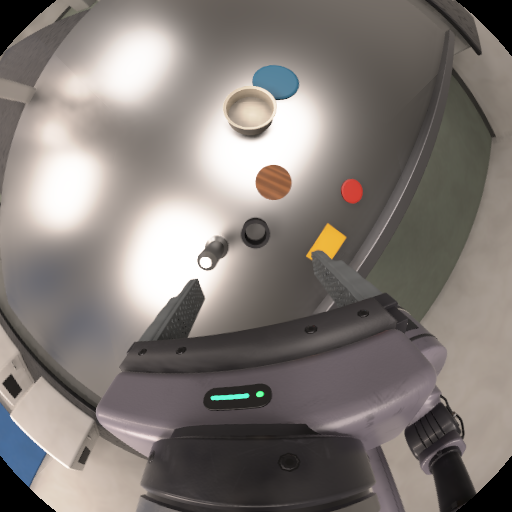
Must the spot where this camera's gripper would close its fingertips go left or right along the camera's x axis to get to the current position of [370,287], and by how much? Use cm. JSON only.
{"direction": "right", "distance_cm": 6.3}

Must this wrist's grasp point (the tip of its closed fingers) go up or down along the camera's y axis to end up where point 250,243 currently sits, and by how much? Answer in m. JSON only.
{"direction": "up", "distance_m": 0.044}

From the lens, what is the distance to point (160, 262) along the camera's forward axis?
43.6cm

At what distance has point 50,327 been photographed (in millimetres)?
531

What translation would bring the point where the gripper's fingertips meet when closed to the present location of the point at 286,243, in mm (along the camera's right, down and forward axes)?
(67, -47, 241)

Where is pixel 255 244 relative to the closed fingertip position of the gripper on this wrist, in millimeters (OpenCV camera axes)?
(-1, -42, 196)

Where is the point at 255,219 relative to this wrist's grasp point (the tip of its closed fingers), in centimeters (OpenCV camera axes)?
(-0.1, -8.9, 18.2)

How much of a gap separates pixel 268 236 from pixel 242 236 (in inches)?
1.95

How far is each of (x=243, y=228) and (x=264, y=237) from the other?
0.052m

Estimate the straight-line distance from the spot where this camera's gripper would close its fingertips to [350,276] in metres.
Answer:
0.094

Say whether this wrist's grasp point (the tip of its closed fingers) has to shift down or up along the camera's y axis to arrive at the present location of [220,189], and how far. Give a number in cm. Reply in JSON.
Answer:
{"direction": "up", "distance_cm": 16.0}

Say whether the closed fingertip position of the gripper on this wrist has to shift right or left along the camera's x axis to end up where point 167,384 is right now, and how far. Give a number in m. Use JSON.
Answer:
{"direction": "left", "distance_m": 0.029}

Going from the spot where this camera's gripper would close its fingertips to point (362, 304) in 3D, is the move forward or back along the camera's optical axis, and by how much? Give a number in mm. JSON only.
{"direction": "back", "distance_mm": 117}

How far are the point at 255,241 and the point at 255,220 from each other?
0.190 feet

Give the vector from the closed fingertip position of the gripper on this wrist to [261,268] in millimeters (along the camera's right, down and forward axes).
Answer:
(12, 8, 257)

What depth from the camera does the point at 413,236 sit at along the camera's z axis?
1.321 metres

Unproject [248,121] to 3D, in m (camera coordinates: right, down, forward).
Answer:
(-0.016, -0.284, 0.346)

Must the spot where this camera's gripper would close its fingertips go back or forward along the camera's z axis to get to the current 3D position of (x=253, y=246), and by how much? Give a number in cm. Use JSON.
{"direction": "forward", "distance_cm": 19.1}

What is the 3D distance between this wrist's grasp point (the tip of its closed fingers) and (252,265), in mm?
255

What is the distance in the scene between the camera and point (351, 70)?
0.295 meters
